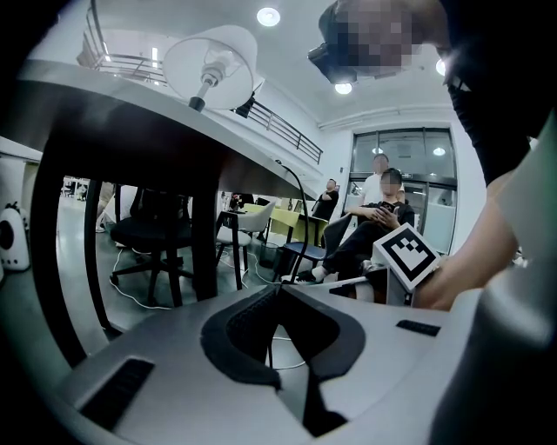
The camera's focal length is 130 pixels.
Input: How far does the spot at pixel x=337, y=151 lie from the point of view of this shot?
Output: 434 centimeters.
Input: Is the spot at pixel x=277, y=134 less than 200 centimeters out from the lens? Write 1 for yes and 0 for no.
Output: 0
Input: How far is it from the spot at pixel x=178, y=214 over to the spot at pixel x=337, y=151?
Output: 525 centimeters.
Input: Now determine: the spot at pixel x=178, y=214 or the spot at pixel x=262, y=144, which is farther from the camera?
Output: The spot at pixel x=262, y=144.
